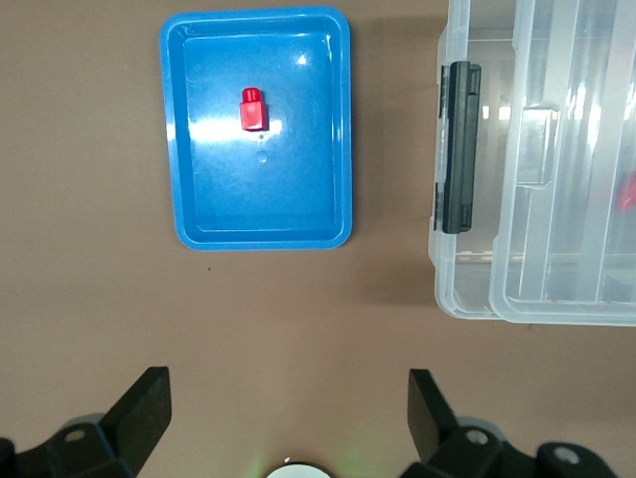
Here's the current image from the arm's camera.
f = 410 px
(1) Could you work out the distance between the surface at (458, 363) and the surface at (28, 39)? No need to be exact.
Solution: I'd say 826 mm.
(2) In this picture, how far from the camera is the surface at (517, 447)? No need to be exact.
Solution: Estimated at 690 mm.
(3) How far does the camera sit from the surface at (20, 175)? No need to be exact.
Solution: Looks like 626 mm.
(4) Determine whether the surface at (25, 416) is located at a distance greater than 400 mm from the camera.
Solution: Yes.
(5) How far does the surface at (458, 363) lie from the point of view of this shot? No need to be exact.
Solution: Somewhere near 663 mm.
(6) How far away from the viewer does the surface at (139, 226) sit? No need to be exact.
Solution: Roughly 636 mm from the viewpoint.
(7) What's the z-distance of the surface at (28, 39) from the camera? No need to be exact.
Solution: Roughly 585 mm from the viewpoint.
